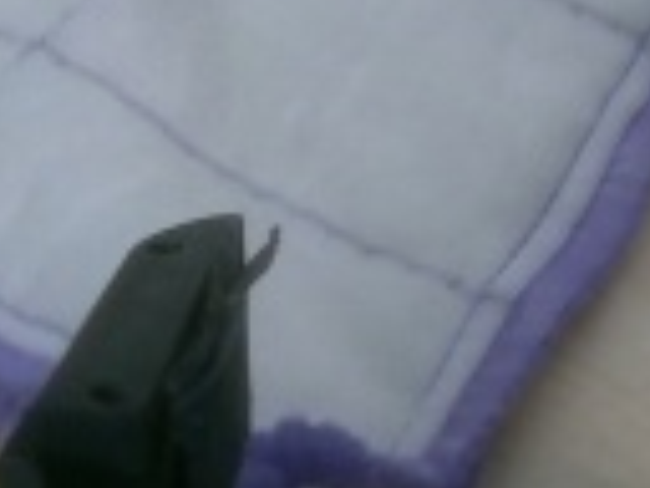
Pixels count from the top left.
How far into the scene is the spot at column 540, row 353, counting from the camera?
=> ~5.9 in
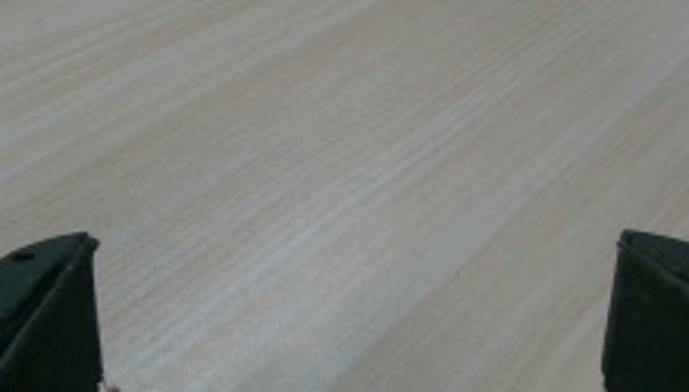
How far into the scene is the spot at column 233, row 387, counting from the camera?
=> ~5.5 in
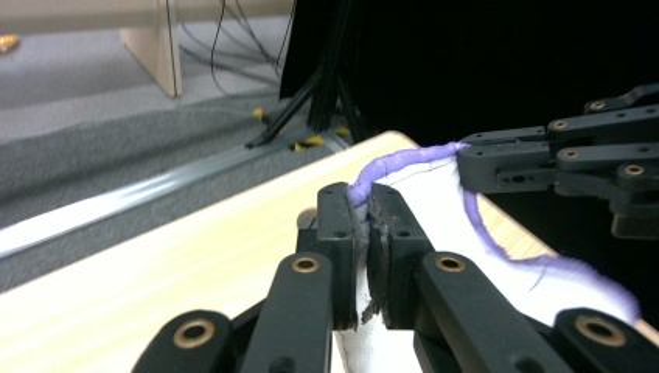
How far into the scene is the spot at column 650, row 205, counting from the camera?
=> ~4.9 in
